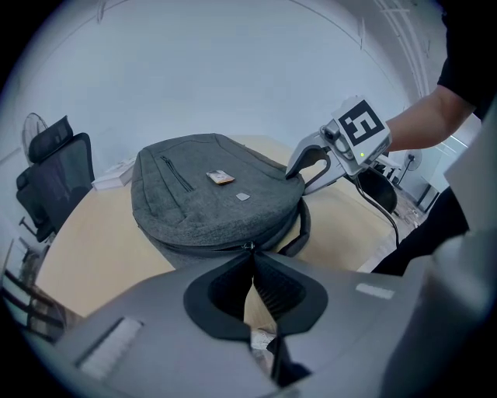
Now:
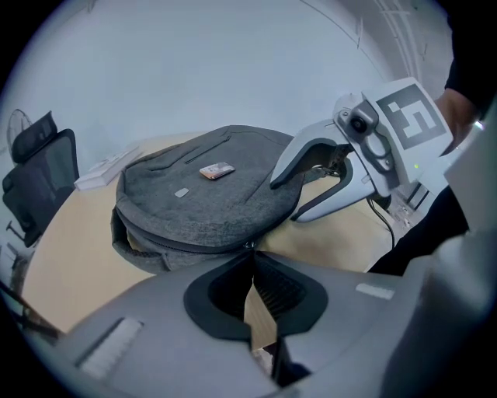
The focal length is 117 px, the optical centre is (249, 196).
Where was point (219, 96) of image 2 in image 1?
[228, 102]
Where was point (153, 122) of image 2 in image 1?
[165, 127]
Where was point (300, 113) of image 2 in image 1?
[307, 116]
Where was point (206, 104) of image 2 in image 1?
[216, 110]
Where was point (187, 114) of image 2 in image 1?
[198, 120]
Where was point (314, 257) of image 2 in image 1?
[313, 252]
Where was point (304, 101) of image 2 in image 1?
[310, 105]
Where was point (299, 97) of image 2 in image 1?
[305, 101]
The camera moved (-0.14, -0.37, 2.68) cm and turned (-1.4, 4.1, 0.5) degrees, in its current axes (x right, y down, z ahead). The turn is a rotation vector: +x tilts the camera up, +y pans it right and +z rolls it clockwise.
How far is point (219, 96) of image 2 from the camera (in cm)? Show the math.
Match in image 1: (228, 102)
Lens distortion: too large to triangulate
Depth by eye: about 63.3 cm
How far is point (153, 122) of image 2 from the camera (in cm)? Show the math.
Match in image 1: (165, 127)
Lens distortion: too large to triangulate
Depth by eye: about 58.5 cm
